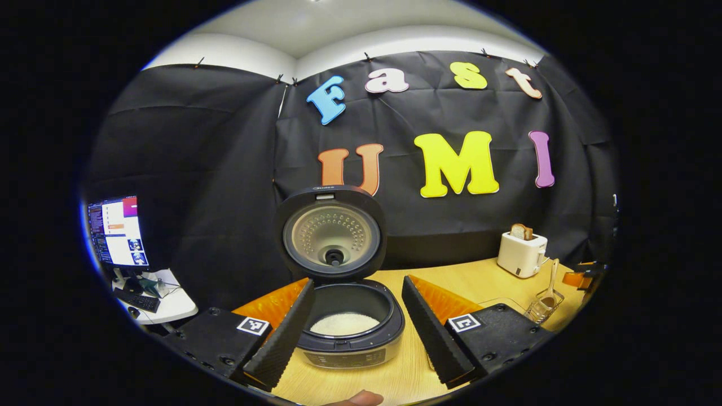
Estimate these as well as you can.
Question: Tell me: point (351, 279) or point (391, 84), which is nearer the camera?
Answer: point (351, 279)

Question: Estimate the distance between the camera and point (337, 309). Answer in cm.
Answer: 34.8

Question: How do point (362, 304) and point (489, 264) compare, which is closer to the camera?
Answer: point (362, 304)

Question: I'd like the distance from the camera to point (457, 281). Answer in cm.
Answer: 51.1

Question: Could you estimate how far point (445, 270) is from the camera (cm)?
Answer: 61.6

Question: How far from point (351, 279) is point (362, 304) (cm)?
Answer: 6.9

